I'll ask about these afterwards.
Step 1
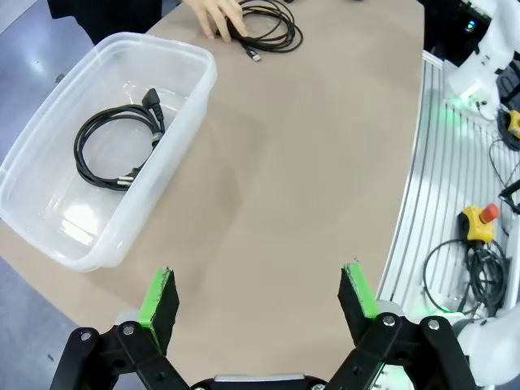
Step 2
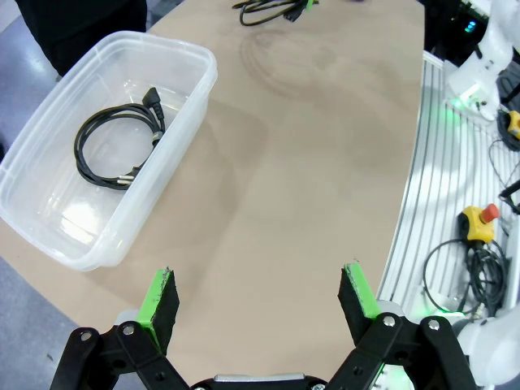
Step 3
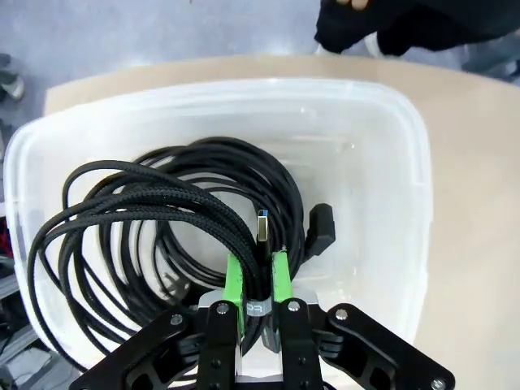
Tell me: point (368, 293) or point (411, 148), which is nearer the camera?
Point (411, 148).
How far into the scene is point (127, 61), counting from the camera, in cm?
Approximately 119.8 centimeters.
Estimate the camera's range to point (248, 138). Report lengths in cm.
26.6 centimeters from the camera.
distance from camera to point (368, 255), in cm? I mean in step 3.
Maybe 25.4 centimeters.
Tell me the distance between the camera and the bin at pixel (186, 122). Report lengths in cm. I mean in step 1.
Estimated at 34.8 centimeters.
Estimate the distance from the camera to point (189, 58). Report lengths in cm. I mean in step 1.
Approximately 38.2 centimeters.
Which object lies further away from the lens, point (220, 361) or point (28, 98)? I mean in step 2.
Point (28, 98) is farther.
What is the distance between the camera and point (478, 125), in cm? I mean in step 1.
About 74.7 centimeters from the camera.
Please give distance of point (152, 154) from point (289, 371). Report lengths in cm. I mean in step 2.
About 31.7 centimeters apart.
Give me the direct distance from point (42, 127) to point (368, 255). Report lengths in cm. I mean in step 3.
My estimate is 30.6 centimeters.
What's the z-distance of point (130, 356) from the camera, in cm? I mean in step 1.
About 7.8 centimeters.
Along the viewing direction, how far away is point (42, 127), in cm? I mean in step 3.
That's 19.0 centimeters.
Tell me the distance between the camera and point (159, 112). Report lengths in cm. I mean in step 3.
Close to 20.5 centimeters.
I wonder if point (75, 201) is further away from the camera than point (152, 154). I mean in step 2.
yes
